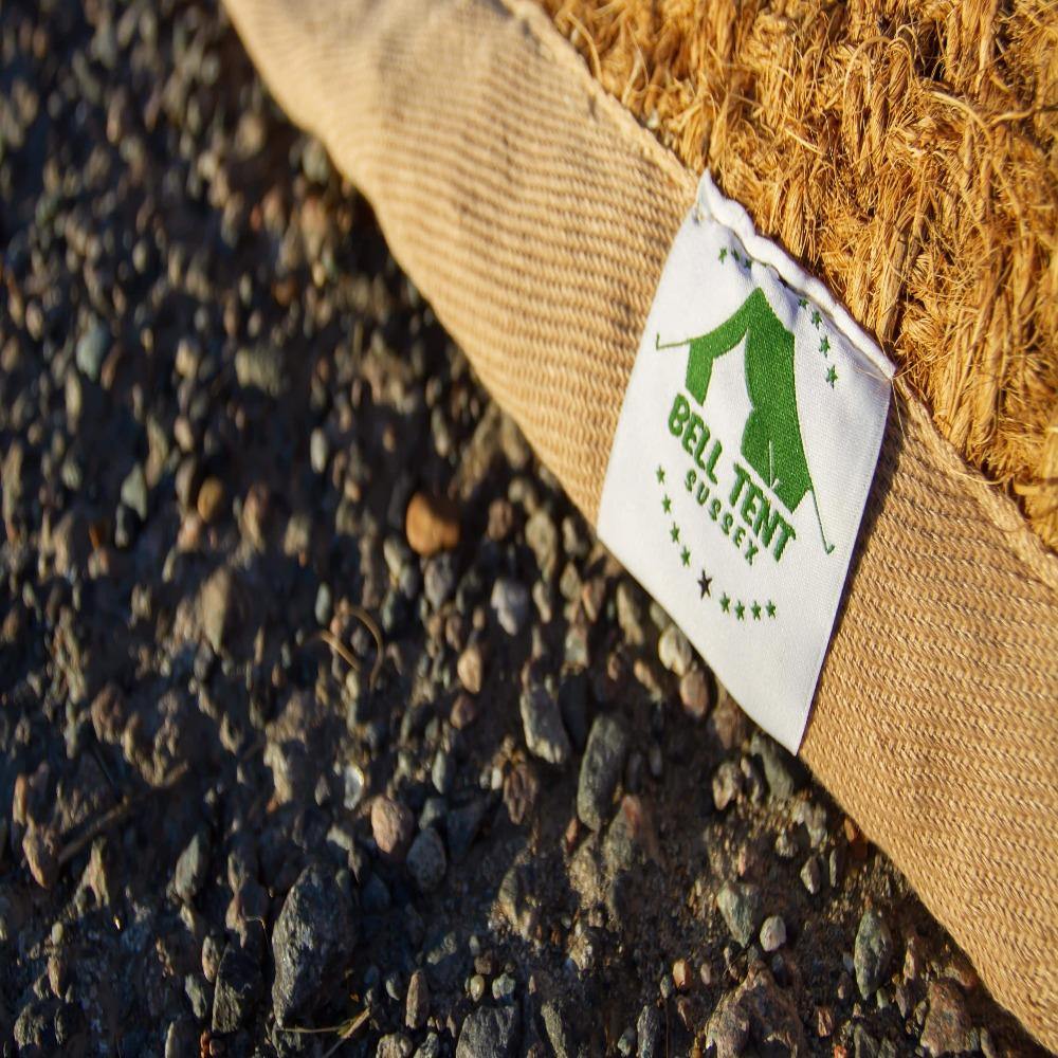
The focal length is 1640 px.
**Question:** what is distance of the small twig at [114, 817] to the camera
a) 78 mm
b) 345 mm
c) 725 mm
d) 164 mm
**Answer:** d

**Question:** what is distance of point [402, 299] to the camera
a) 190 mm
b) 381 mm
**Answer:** a

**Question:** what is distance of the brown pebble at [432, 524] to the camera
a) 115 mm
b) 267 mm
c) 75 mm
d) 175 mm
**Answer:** d

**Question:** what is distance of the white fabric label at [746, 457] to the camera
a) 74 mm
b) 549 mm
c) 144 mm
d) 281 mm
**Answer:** c

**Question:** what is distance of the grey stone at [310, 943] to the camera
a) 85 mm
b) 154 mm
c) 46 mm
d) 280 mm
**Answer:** b

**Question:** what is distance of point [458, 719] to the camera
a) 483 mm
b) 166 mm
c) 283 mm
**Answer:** b

